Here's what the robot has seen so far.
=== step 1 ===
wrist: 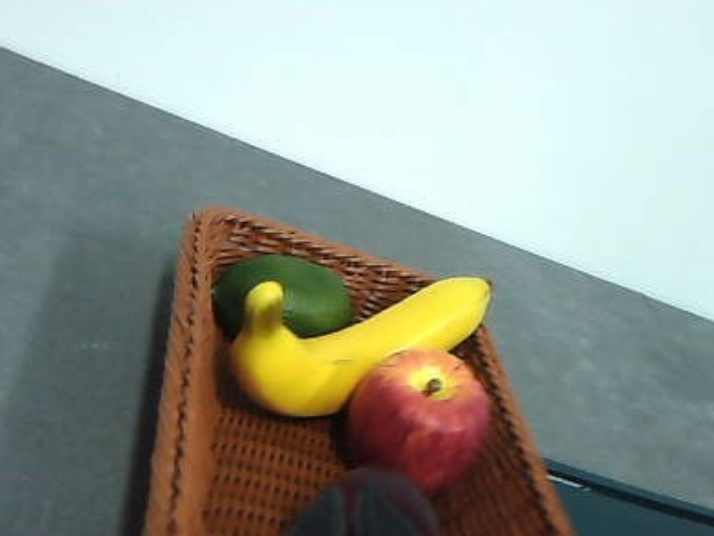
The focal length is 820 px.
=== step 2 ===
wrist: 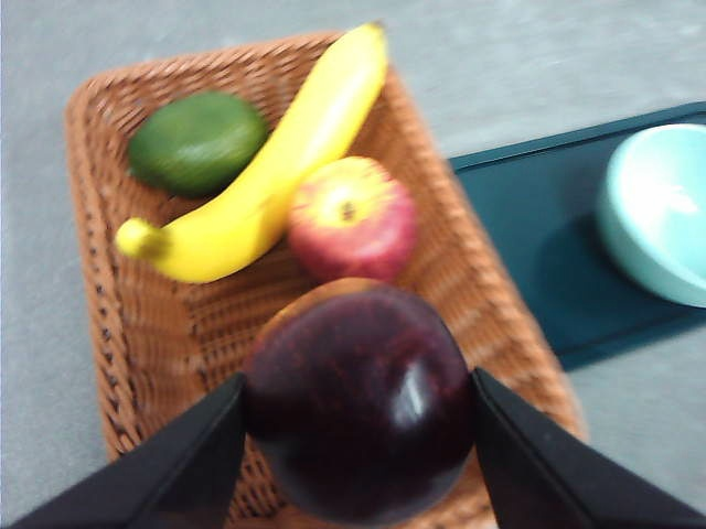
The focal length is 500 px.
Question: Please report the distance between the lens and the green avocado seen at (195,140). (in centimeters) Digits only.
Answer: 28.8

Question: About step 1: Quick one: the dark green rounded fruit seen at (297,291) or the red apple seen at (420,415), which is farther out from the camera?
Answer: dark green rounded fruit

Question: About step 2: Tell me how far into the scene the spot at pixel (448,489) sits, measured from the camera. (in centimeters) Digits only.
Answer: 10.9

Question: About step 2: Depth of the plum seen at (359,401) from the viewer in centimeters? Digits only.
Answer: 9.8

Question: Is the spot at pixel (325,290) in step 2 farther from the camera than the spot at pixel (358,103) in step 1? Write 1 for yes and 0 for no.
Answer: 0

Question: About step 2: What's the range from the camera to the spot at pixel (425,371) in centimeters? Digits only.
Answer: 10.2

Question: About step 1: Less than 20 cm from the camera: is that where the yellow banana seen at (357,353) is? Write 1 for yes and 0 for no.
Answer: 0

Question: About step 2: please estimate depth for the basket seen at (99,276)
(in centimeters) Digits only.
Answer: 24.0

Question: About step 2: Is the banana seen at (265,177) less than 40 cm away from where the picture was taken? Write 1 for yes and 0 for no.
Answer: 1

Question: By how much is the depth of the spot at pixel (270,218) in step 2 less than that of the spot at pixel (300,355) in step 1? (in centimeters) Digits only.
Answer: 12.1

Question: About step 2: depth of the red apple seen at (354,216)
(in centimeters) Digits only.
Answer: 25.2

